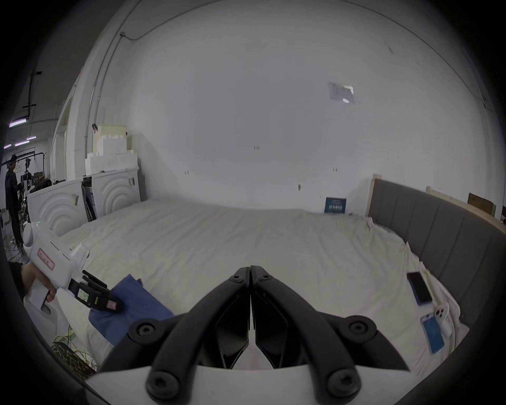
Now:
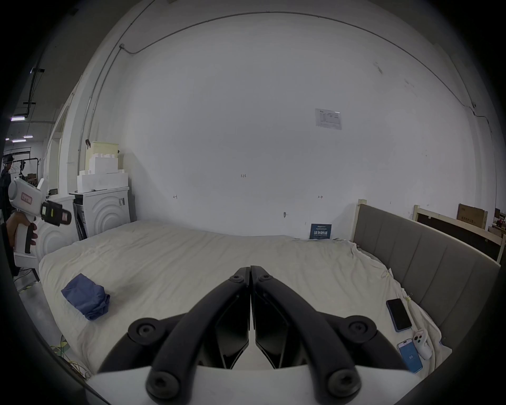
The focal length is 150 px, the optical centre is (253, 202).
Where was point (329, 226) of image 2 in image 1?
[344, 201]
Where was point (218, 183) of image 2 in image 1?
[231, 156]
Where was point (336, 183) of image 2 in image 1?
[350, 157]
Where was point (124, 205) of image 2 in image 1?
[134, 185]
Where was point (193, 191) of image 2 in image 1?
[205, 165]
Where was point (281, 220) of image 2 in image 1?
[295, 193]
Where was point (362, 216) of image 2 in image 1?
[377, 190]
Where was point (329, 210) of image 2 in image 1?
[343, 184]
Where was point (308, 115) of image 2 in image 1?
[320, 88]
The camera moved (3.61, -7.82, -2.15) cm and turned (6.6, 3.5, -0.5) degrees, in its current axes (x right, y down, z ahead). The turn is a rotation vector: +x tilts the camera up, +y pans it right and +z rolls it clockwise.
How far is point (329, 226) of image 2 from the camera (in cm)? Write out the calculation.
Same point in image 1: (344, 201)
Lens distortion: too large to triangulate
Depth ≈ 111.6 cm
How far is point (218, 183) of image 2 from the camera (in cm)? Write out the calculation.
Same point in image 1: (231, 156)
Lens distortion: small
Corrected for the turn = (231, 156) rotated by (-6.6, -3.5, 0.5) degrees = (223, 174)
Shift in y = 174 − 183 = -9 px, too small to triangulate
Depth ≈ 119.2 cm
